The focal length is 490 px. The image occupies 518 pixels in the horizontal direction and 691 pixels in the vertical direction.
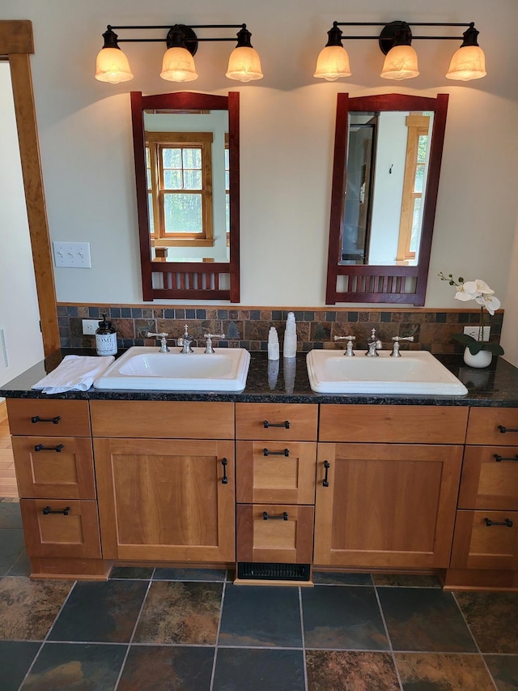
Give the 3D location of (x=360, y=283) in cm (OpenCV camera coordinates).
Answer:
(45, -27, 218)

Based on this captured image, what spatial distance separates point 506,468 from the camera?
182cm

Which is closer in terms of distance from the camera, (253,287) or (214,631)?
(214,631)

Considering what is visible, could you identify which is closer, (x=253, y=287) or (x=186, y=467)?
(x=186, y=467)

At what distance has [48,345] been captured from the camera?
2.30m

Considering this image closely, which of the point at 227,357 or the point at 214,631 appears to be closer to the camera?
the point at 214,631

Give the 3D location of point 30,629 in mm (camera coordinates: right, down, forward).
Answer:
(-834, 1034, 1785)

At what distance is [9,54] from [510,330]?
7.93 feet

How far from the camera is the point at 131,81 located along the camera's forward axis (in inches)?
79.2

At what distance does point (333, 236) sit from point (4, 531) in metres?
2.06

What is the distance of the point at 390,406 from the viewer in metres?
1.77

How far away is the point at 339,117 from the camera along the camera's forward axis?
200 centimetres

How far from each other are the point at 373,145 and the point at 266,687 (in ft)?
6.66

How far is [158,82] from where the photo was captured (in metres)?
2.02

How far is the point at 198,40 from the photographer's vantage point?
195 centimetres

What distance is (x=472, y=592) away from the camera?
1986 mm

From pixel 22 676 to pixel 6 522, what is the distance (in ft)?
3.07

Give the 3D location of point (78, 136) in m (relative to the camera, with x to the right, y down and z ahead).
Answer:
(-0.77, -0.89, 2.08)

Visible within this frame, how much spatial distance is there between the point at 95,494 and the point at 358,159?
1.72 metres

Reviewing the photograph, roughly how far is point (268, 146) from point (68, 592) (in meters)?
2.00

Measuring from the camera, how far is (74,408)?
1813 mm
